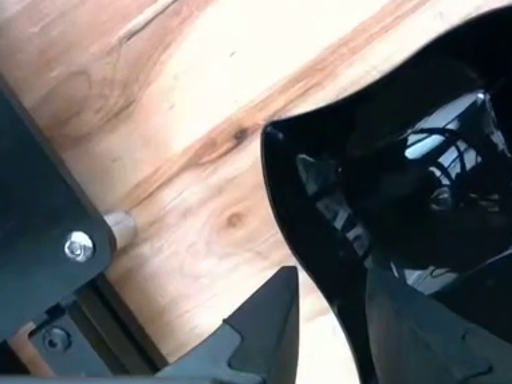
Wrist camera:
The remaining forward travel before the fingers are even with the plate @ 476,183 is 4 centimetres.
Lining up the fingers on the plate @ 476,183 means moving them 5 centimetres to the right and 2 centimetres up.
